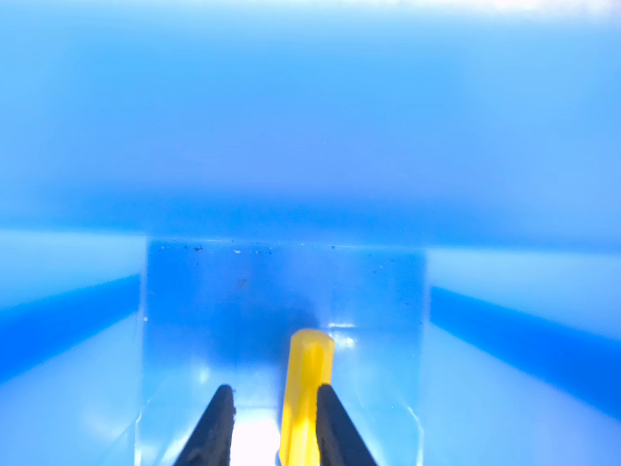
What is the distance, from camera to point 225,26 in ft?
0.410

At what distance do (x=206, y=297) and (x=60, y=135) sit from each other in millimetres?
96

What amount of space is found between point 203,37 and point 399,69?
9.1 cm

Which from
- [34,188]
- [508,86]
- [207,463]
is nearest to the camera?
[207,463]

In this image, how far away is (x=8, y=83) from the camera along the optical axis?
11.0 centimetres

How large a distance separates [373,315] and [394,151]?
72 mm

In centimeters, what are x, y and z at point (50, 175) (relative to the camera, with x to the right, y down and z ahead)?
(-11.9, -2.4, 11.2)

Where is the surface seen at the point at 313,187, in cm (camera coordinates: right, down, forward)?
(0.0, -2.0, 13.0)

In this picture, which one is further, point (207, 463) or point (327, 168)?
point (327, 168)

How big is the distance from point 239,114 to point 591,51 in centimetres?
16.7

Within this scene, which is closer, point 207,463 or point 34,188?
point 207,463

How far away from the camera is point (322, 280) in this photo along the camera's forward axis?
127 millimetres

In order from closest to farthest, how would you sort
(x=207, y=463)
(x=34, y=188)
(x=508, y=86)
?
(x=207, y=463) < (x=34, y=188) < (x=508, y=86)

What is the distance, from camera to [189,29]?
12.2cm

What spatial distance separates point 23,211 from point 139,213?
53 millimetres

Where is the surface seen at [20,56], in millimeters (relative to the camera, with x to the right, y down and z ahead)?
(-131, -75, 111)

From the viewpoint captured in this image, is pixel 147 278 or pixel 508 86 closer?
pixel 147 278

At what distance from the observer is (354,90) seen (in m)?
0.134

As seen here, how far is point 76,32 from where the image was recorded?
0.377 feet

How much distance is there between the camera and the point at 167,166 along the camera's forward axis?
0.120 meters

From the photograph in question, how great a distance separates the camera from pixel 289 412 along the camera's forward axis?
0.109m

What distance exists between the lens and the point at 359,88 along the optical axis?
134 millimetres

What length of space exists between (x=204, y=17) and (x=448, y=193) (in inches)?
5.35
